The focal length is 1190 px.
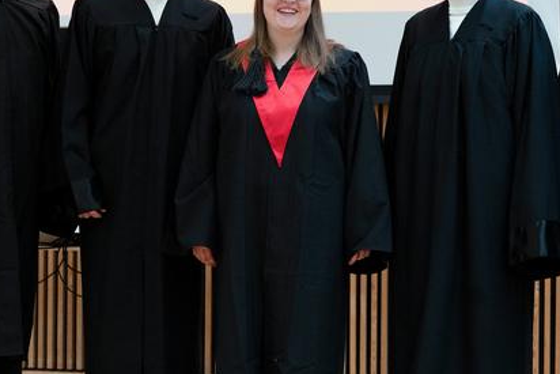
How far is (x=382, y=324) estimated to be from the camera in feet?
18.9

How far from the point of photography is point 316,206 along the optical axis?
10.5ft

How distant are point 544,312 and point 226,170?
2.82 metres

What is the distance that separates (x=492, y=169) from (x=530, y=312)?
414mm

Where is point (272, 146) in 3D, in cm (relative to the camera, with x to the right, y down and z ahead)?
(-2, -11, 322)

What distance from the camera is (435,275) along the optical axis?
10.4 ft

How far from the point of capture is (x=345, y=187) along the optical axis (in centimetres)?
326

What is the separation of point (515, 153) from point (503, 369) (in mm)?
573

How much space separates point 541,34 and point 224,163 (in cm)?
92

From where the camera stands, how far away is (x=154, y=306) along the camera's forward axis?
133 inches

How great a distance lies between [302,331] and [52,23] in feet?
4.02

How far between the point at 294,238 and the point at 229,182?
24 centimetres

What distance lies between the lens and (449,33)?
10.6 ft

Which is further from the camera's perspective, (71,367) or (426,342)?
(71,367)

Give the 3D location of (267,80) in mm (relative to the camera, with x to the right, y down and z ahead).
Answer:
(-35, -291, 3272)

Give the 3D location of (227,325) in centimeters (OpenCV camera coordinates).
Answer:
(-14, 37, 321)

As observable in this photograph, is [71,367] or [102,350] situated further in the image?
[71,367]

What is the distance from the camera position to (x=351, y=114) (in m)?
3.27

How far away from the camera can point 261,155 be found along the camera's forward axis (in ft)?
10.6

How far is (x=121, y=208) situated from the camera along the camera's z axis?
3.41m
